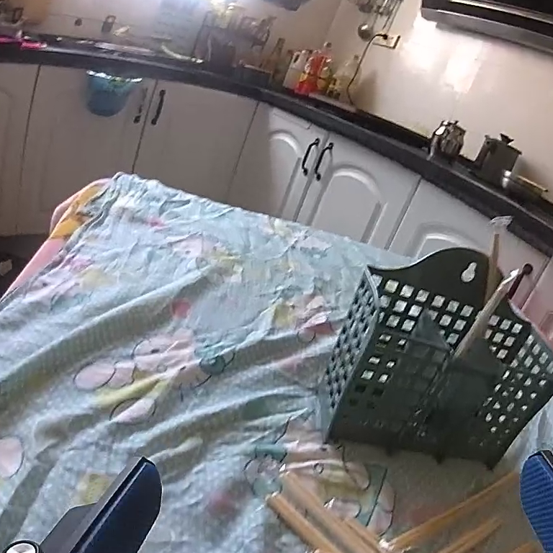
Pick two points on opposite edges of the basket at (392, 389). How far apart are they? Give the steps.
True span ≈ 17.5 cm
Edges: (428, 453), (463, 249)
Span in pixels = sqrt((463 - 428)^2 + (453 - 249)^2) = 207 px
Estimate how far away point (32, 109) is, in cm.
98.3
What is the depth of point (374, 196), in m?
1.162
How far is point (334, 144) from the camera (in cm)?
124.2
